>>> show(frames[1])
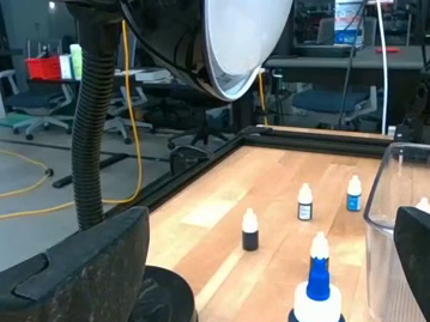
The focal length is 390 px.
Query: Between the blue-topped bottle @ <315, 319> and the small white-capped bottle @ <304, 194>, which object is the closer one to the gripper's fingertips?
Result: The blue-topped bottle
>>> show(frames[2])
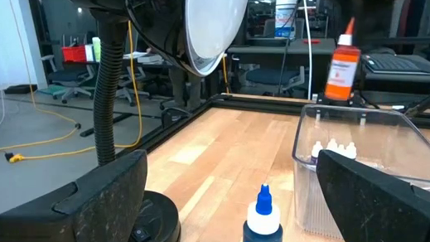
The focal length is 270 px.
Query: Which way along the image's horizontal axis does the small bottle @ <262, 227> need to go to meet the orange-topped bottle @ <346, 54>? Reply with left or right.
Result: Right
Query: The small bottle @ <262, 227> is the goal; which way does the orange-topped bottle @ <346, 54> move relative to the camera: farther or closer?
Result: Closer
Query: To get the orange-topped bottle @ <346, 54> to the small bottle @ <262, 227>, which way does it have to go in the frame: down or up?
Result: Down
